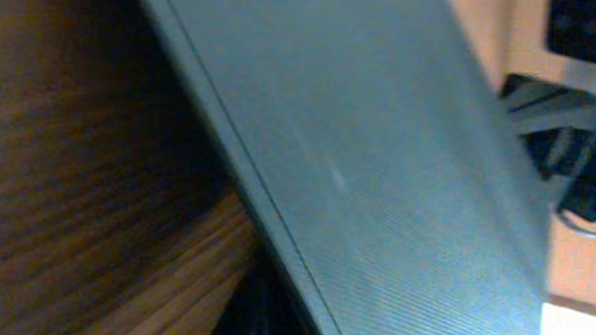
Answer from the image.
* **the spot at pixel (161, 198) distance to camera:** 3.9 inches.
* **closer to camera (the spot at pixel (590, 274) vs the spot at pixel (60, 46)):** The spot at pixel (60, 46).
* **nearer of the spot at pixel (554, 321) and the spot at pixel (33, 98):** The spot at pixel (33, 98).
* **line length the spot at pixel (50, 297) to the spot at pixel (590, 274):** 41.4 inches.
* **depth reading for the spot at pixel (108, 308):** 3.5 inches.
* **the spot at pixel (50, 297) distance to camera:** 3.0 inches.
